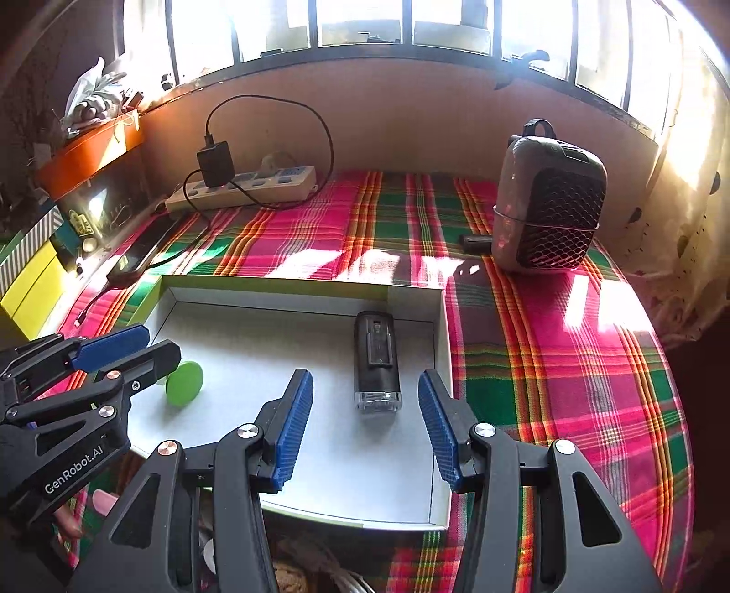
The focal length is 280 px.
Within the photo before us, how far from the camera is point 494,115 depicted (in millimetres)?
326

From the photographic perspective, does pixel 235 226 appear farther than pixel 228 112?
No

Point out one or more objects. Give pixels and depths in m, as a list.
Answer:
- small heater [550,219]: 0.190 m
- plaid cloth [524,329]: 0.203 m

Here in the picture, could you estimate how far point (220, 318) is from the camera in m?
0.216

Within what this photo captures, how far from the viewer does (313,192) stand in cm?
37.5

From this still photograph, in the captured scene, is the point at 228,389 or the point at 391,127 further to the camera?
the point at 391,127

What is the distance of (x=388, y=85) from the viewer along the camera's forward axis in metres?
0.323

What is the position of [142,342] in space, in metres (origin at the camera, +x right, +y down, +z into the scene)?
(-0.142, 0.023, 0.139)

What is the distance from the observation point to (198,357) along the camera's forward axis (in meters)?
0.190

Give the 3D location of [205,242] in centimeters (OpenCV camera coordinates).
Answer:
(-19.6, -7.9, 30.4)

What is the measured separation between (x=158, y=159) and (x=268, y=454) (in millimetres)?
628

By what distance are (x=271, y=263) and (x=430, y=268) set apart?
0.500 feet

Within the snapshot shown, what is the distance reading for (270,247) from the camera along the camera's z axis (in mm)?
282

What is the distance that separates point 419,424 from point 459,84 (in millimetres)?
440

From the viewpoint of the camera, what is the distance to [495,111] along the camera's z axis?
1.054ft

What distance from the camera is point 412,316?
0.205m

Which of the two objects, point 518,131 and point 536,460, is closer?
point 536,460

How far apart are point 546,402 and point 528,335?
5.8cm
